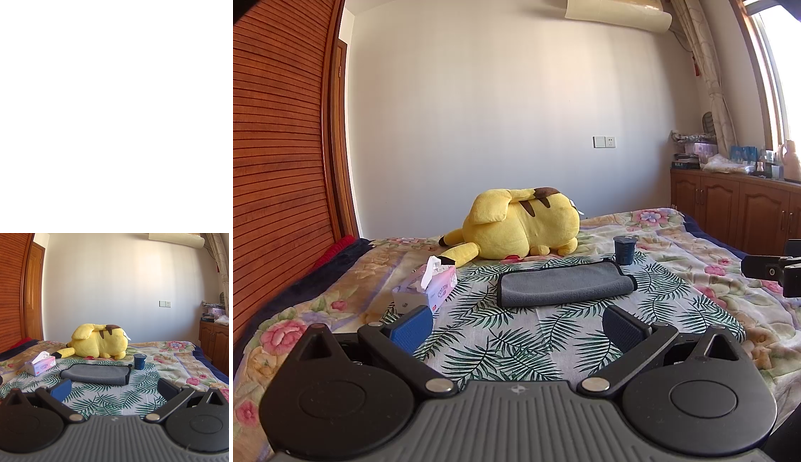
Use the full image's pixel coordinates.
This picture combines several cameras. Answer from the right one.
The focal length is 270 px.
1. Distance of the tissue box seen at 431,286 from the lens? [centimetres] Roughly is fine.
47
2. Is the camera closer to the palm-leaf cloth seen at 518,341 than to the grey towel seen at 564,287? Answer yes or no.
Yes.
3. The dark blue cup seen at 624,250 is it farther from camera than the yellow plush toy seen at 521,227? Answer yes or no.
No.
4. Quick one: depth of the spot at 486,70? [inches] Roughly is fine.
57
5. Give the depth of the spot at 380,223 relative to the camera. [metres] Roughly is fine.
1.71
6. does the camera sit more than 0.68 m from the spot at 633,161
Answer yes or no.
Yes.
